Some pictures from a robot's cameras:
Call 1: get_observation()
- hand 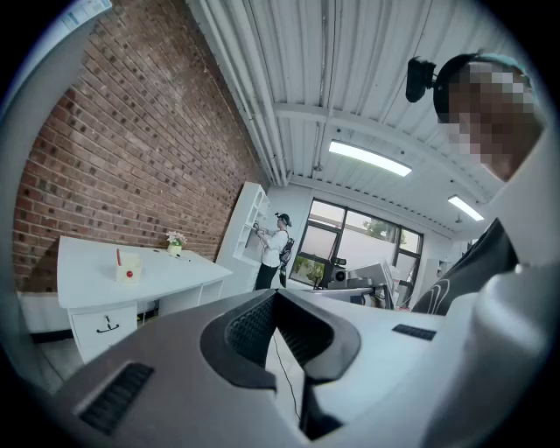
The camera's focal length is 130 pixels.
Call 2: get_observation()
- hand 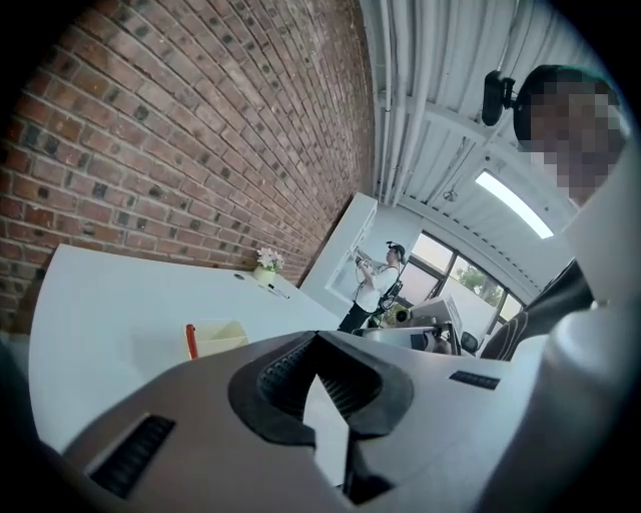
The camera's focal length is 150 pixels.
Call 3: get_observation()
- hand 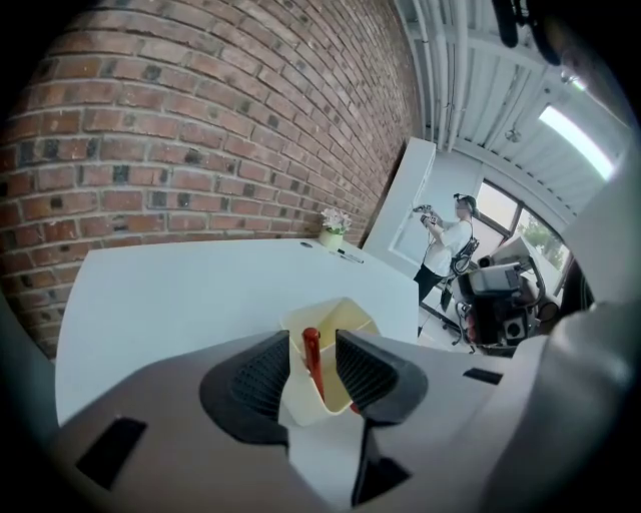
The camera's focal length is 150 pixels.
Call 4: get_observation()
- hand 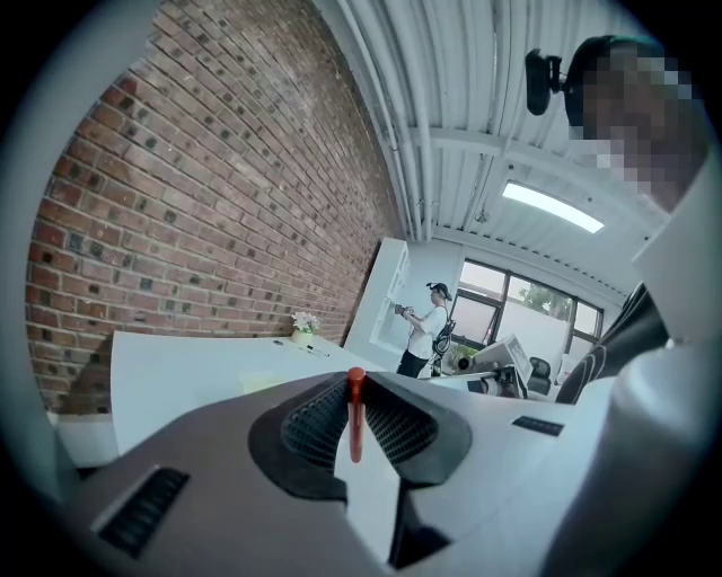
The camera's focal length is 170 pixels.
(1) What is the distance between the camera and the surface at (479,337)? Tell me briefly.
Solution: 2.63 m from the camera.
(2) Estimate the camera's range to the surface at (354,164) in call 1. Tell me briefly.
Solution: Somewhere near 2.16 m.
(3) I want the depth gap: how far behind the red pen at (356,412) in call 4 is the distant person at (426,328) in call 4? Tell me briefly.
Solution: Approximately 1.58 m.
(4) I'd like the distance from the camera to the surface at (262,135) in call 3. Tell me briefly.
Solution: About 0.37 m.
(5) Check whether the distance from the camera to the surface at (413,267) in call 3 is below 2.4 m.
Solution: Yes
